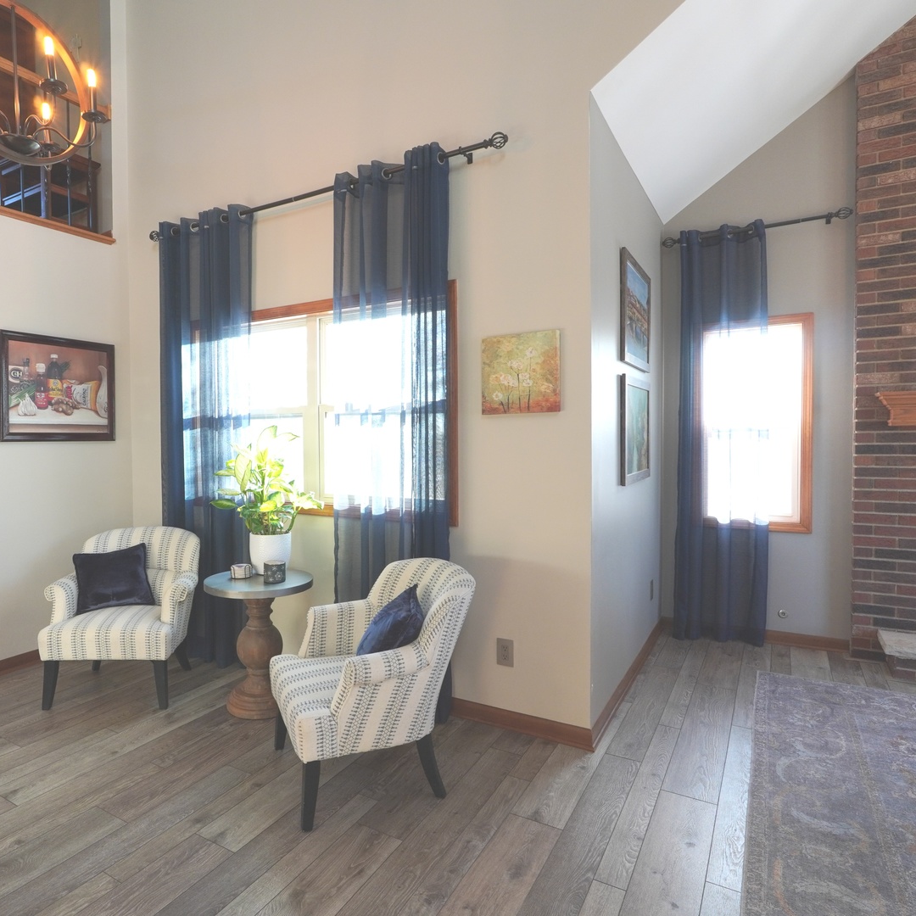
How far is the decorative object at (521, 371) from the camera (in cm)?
273.6
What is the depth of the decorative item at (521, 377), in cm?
273.6
